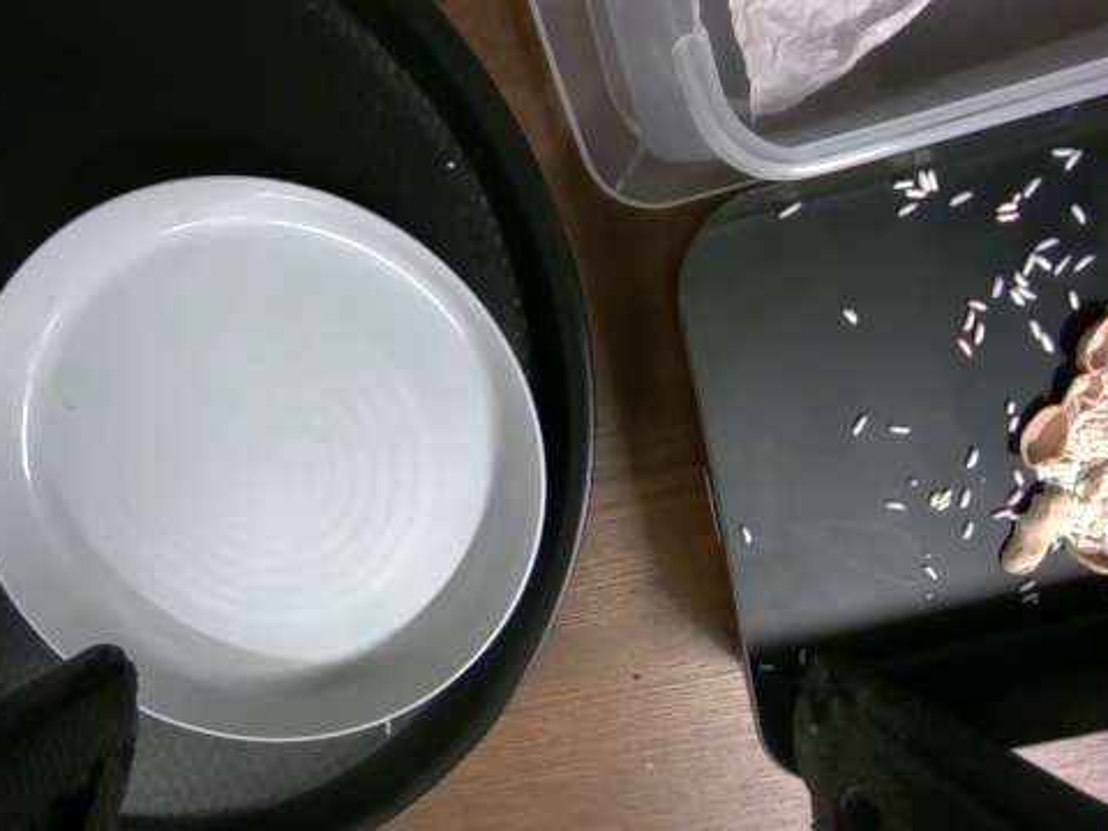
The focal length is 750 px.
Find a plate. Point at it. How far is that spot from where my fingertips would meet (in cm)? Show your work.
Where the fingertips would meet: pixel (460, 689), depth ≈ 9.5 cm
Plate: pixel (255, 460), depth ≈ 25.4 cm
Ahead = object depth - fingertip depth = 25.4 - 9.5 = 15.9 cm
Right of the fingertips ≈ -7.0 cm
Down from the fingertips ≈ -1.9 cm
Distance = sqrt(ahead^2 + right^2 + down^2) = sqrt(15.9^2 + (-7.0)^2 + (-1.9)^2) = 17.5 cm
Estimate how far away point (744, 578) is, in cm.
26.3
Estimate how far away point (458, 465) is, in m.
0.25
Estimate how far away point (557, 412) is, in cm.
23.9
